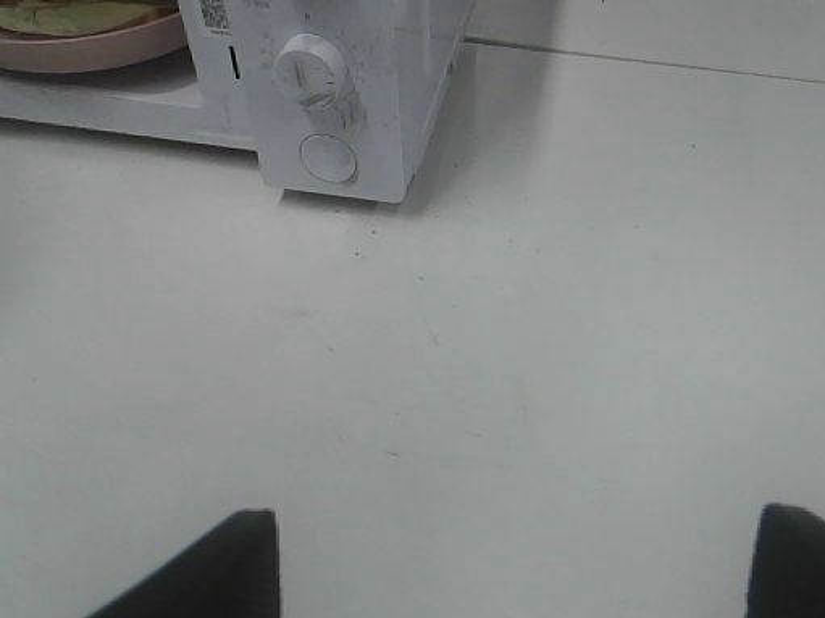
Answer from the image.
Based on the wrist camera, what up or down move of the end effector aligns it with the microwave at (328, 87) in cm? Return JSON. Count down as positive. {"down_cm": -5.1}
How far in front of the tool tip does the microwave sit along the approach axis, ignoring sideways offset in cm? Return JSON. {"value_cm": 37.4}
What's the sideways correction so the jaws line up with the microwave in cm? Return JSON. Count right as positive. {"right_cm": -9.6}
